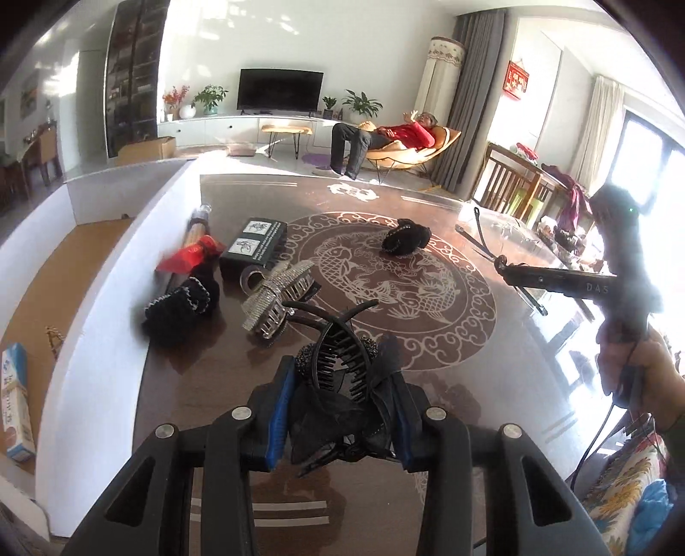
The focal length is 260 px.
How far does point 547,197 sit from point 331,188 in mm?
3114

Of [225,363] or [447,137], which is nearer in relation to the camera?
[225,363]

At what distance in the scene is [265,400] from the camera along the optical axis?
8.5cm

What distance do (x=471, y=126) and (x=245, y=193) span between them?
2538 millimetres

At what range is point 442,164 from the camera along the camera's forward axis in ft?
7.802

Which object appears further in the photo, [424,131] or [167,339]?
[424,131]

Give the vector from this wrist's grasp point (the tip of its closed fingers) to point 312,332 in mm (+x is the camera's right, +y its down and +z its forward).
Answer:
(-23, 2, 138)

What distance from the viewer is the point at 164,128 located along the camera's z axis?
6.568 ft

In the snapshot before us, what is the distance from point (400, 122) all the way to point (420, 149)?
106.0 centimetres

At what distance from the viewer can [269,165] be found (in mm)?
2093

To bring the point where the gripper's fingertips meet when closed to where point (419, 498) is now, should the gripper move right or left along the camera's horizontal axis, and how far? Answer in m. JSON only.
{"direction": "right", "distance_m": 0.069}

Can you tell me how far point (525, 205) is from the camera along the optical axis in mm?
1681

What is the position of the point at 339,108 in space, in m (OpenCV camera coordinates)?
(0.044, -2.043, 2.335)

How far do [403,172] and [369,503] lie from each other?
292.2 centimetres

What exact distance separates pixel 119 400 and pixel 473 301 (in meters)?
0.437

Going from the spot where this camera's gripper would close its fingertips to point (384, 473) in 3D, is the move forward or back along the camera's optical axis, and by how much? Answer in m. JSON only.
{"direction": "forward", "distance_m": 0.046}

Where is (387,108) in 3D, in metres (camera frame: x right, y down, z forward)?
(0.582, -2.097, 2.344)

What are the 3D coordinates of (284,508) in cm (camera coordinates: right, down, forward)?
(-3.8, 15.5, 14.5)

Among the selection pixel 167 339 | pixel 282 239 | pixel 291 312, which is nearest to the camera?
pixel 167 339

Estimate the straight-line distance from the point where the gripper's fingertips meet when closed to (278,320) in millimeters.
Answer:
133

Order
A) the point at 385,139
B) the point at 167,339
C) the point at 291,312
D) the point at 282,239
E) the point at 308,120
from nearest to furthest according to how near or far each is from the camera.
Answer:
the point at 167,339
the point at 291,312
the point at 282,239
the point at 385,139
the point at 308,120

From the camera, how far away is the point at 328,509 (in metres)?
0.150

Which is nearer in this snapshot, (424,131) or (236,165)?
(424,131)

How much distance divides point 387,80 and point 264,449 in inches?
126.63

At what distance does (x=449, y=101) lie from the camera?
2026 millimetres

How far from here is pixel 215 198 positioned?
0.450 meters

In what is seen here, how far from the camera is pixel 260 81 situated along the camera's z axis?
1978 mm
